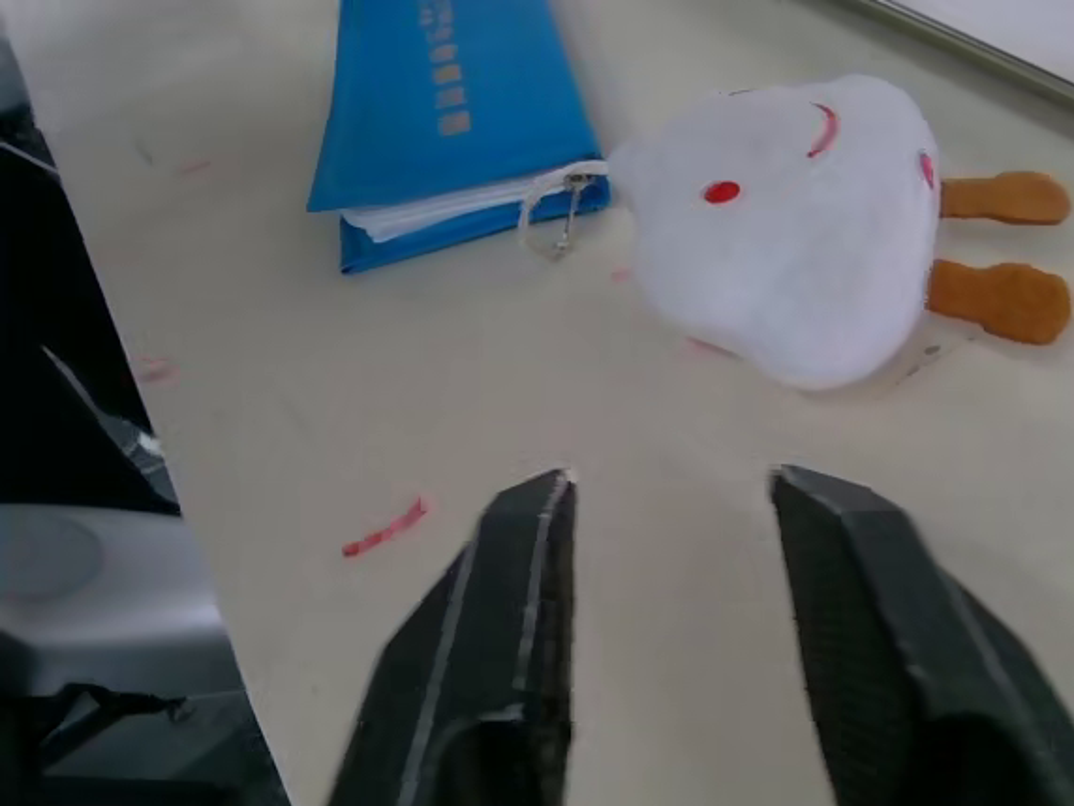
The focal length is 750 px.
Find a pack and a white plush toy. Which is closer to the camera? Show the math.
Pack: at (451, 113), depth ≈ 24.3 cm
White plush toy: at (800, 224), depth ≈ 15.7 cm
Compare the depths: 15.7 < 24.3
Answer: white plush toy
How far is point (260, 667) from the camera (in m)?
0.151
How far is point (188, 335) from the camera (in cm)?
22.6
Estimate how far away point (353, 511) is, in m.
0.173
